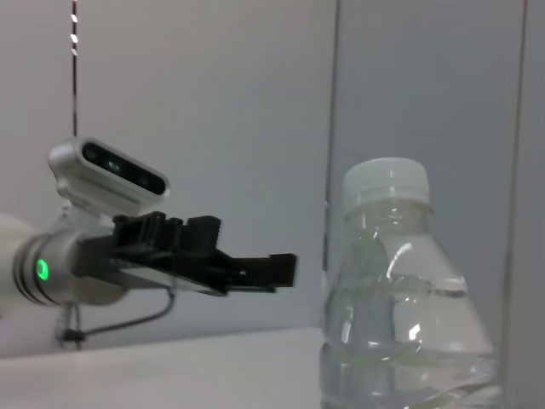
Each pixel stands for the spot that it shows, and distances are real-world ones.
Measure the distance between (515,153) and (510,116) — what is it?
0.127 feet

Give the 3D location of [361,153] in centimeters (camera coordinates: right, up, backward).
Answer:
(12.9, 8.0, -79.5)

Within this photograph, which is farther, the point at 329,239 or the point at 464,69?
the point at 329,239

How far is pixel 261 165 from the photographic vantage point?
84.3 centimetres

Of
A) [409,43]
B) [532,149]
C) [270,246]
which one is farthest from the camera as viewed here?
[270,246]

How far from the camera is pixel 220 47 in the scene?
0.794 metres

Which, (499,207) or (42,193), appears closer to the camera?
(499,207)

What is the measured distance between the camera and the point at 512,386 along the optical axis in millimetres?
534

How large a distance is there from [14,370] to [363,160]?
0.563m

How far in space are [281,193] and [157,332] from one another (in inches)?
11.73

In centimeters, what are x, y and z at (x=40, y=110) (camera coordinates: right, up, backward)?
(-32.4, 13.0, -70.9)

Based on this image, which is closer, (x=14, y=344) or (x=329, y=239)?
(x=14, y=344)

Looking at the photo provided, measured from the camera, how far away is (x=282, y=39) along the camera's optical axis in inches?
32.74

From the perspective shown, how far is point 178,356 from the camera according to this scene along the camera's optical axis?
29.67 inches

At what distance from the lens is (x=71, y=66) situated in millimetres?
718

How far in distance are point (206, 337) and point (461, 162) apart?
0.483 meters

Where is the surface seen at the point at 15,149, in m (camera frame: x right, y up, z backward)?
(-0.354, 0.076, -0.703)

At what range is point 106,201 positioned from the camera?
0.402 meters

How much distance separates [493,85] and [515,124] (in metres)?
0.053

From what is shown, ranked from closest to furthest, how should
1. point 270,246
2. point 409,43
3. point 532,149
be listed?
1. point 532,149
2. point 409,43
3. point 270,246

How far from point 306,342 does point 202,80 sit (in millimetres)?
445

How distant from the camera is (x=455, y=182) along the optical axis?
23.74 inches

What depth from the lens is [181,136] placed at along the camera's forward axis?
0.787 metres
